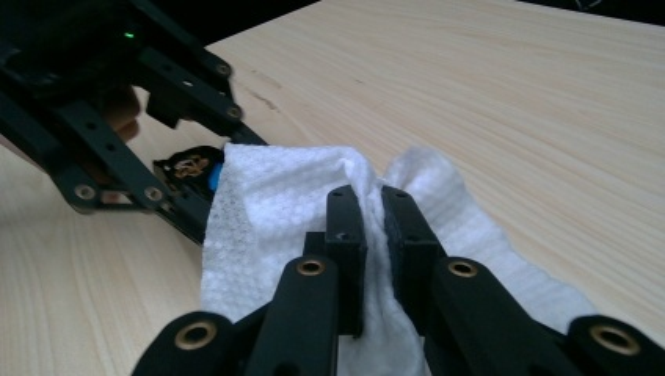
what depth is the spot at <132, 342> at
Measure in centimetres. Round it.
around 17 cm
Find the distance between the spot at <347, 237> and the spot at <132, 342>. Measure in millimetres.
around 157 mm
